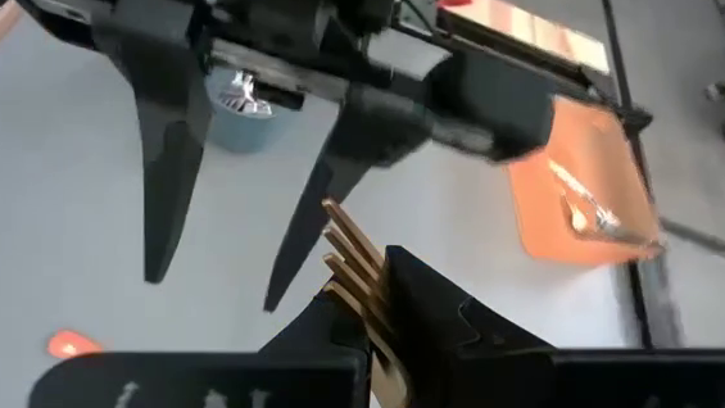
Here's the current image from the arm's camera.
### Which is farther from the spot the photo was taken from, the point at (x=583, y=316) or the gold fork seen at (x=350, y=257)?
the point at (x=583, y=316)

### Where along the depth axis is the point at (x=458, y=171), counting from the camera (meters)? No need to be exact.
0.48 m

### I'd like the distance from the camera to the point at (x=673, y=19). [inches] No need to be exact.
108 in

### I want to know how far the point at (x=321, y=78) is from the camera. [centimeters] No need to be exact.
15 cm

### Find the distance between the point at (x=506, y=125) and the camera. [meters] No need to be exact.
0.14 m

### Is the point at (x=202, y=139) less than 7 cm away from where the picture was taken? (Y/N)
N

